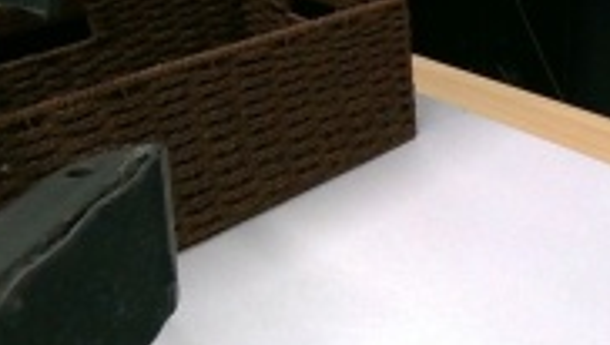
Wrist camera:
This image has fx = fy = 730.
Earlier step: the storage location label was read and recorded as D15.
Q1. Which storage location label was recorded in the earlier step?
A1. D15

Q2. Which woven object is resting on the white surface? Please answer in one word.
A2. Basket

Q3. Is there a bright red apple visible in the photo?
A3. No, there is not.

Q4. Give me the depth of the basket seen at 242,98.
A4. ~48.3 cm

Q5. please estimate depth for point 108,5
A5. ~67.2 cm

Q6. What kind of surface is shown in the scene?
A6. The surface is white and flat, with a light wooden edge.

Q7. What is the range offset of point 501,236 behind point 115,306?
A7. ~36.2 cm

